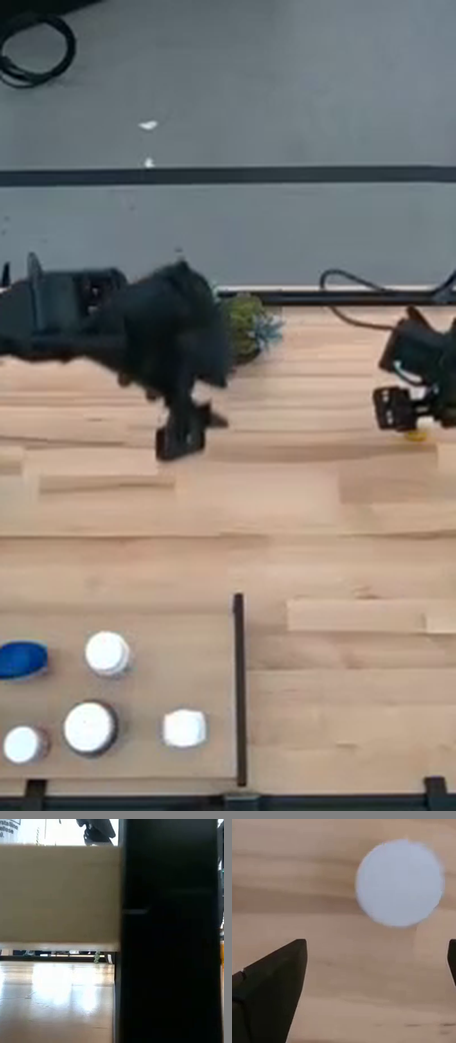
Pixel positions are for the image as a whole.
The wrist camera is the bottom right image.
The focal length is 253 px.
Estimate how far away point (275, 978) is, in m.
0.07
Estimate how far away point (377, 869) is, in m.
0.13
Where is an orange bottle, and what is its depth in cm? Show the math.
Position in the image: (400, 882)
Endpoints: (355, 883), (444, 883)
Size in the image = 444 - 355 = 89 px
True size ~ 4.6 cm
Depth = focal length * true size / size in the image = 253 * 4.6 / 89 = 13.1 cm
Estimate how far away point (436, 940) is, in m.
0.21
